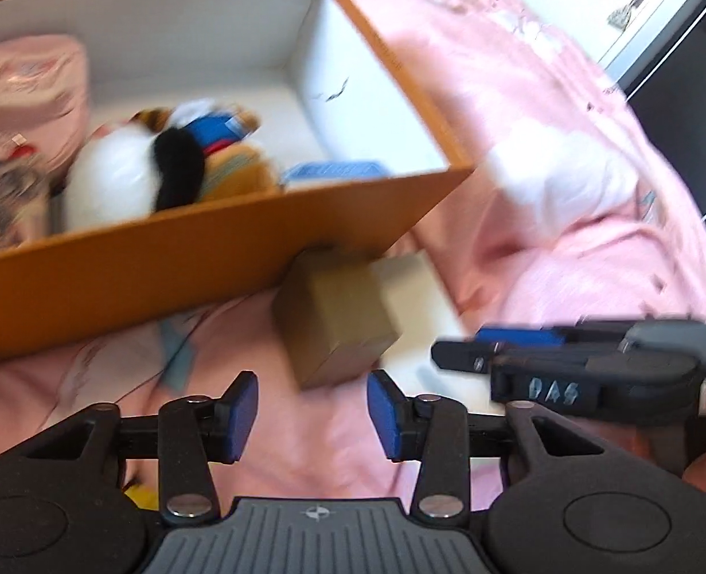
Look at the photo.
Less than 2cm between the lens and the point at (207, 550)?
No.

